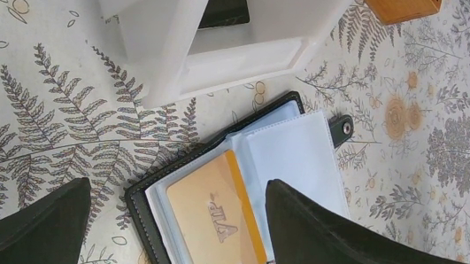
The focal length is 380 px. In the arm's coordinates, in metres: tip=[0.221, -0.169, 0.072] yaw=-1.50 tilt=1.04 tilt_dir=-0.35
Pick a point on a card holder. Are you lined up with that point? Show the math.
Card holder: pixel (285, 108)
Spot straight below the gripper: (108, 177)
Error right in the image ≈ 0.129 m
Error up in the image ≈ 0.045 m
Image right, in the arm's axes = (cos(yaw), sin(yaw)) = (cos(-1.50), sin(-1.50)) = (0.071, -0.997)
Image up, in the arm's axes = (-sin(yaw), cos(yaw)) = (0.997, 0.071)
Move = error right * image right + error up * image up = 0.129 * (0.071, -0.997) + 0.045 * (0.997, 0.071) = (0.054, -0.125) m
Goal = tip + move = (0.221, -0.169) + (0.054, -0.125) = (0.275, -0.294) m
Distance to move = sqrt(0.054^2 + (-0.125)^2) = 0.136 m
Lined up (within 0.02 m)? 0.136 >= 0.02, so no
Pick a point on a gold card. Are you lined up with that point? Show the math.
Gold card: pixel (209, 201)
Spot straight below the gripper: (108, 177)
Error right in the image ≈ 0.060 m
Error up in the image ≈ -0.016 m
Image right, in the arm's axes = (cos(yaw), sin(yaw)) = (cos(-1.50), sin(-1.50)) = (0.071, -0.997)
Image up, in the arm's axes = (-sin(yaw), cos(yaw)) = (0.997, 0.071)
Move = error right * image right + error up * image up = 0.060 * (0.071, -0.997) + (-0.016) * (0.997, 0.071) = (-0.012, -0.061) m
Goal = tip + move = (0.221, -0.169) + (-0.012, -0.061) = (0.209, -0.230) m
Distance to move = sqrt((-0.012)^2 + (-0.061)^2) = 0.062 m
Lined up (within 0.02 m)? 0.062 >= 0.02, so no
